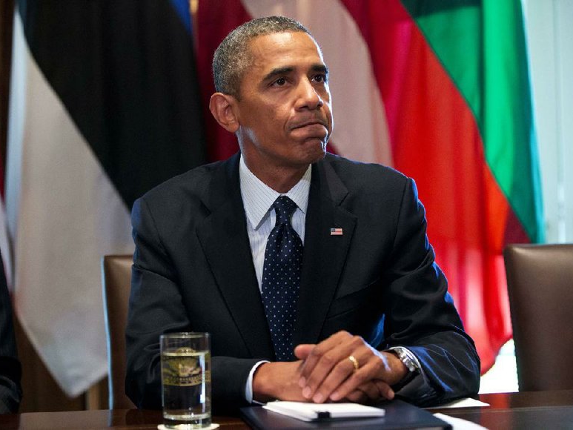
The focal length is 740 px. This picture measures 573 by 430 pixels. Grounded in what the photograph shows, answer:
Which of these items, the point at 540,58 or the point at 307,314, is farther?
the point at 540,58

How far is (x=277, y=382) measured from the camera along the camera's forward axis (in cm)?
162

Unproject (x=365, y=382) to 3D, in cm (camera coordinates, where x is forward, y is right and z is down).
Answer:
(158, 17, 36)

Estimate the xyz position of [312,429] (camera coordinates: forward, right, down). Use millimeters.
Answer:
(1283, 45, 371)

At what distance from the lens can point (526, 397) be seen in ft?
5.51

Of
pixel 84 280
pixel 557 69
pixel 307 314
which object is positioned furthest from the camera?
pixel 557 69

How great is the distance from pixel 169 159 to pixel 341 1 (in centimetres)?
115

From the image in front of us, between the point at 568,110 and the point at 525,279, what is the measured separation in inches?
84.2

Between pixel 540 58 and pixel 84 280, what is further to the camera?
pixel 540 58

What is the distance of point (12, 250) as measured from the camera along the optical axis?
3443 mm

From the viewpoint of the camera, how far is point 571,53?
4.15 m

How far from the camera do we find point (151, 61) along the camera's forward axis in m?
3.49

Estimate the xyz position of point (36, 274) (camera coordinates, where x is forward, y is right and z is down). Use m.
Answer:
(3.39, -1.14, 0.27)

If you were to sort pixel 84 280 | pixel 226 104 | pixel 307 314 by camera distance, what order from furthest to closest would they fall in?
pixel 84 280 > pixel 226 104 > pixel 307 314

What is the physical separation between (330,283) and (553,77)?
267 cm

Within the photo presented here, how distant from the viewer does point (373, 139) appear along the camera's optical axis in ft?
12.0

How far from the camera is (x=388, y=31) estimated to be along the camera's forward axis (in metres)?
3.71

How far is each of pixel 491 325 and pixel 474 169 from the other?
77 centimetres

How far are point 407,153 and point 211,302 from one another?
6.26 feet

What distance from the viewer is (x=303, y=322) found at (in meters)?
2.04

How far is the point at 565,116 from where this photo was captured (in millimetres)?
4134

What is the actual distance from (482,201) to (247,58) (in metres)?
1.83

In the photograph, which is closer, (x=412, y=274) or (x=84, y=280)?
(x=412, y=274)
